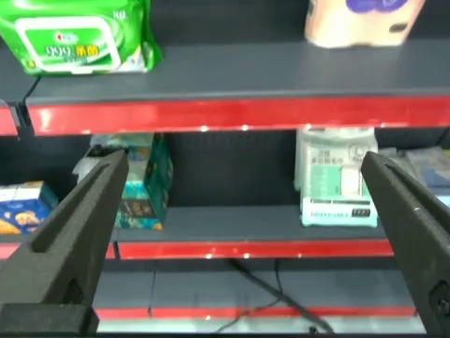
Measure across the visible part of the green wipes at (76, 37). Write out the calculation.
Real span ≈ 19.8 cm
Opposite edges: (3, 37), (153, 37)
Span in the image = 153 − 3 = 150 px
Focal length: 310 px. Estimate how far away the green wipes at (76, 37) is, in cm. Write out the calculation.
Depth = focal length × real span ÷ span in the image = 310 × 19.8 ÷ 150 = 40.9 cm
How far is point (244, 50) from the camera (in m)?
0.480
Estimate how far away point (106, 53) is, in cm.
42.1
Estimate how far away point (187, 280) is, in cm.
106.8
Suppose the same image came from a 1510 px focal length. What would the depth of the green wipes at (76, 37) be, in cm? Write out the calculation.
Depth = focal length × real span ÷ span in the image = 1510 × 19.8 ÷ 150 = 199.3 cm
